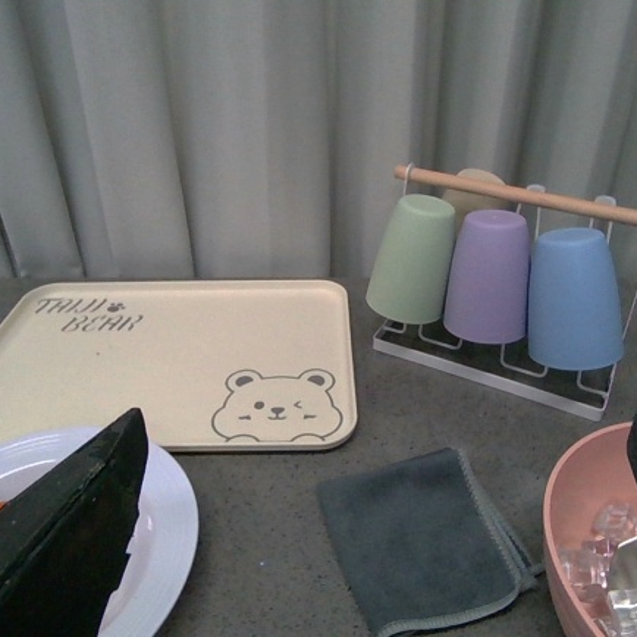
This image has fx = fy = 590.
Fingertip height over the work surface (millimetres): 299
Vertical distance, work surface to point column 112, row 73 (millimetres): 257
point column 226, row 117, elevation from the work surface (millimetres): 207
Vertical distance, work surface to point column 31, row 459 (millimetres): 29
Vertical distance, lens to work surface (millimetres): 369
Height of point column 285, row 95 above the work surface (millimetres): 231
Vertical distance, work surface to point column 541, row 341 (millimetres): 76
